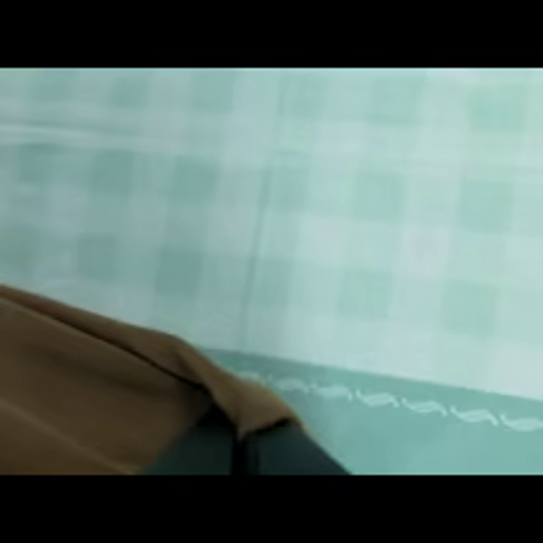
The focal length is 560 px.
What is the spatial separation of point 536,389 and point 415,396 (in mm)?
85

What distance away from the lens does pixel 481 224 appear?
0.432 metres

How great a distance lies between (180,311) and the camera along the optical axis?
0.482 meters

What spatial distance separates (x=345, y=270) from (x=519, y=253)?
0.428 ft

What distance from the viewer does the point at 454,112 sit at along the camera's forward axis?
0.442 metres

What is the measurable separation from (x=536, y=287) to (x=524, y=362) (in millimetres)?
57

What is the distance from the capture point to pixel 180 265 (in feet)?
1.591

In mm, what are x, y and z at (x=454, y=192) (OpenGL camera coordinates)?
(172, 86, -438)

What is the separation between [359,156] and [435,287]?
0.123 m

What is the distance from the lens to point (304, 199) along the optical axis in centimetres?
46.4

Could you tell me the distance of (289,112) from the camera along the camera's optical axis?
471 mm

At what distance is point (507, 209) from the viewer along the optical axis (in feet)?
1.408

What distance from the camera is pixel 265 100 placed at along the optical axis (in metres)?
0.476

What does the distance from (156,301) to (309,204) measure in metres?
0.156

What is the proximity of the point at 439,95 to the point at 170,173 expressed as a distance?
0.758ft

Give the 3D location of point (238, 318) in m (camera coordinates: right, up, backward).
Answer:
(0.003, -0.014, -0.470)

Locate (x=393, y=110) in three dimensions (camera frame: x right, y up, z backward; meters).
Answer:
(0.128, 0.156, -0.452)

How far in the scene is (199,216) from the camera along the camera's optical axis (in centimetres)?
48.4
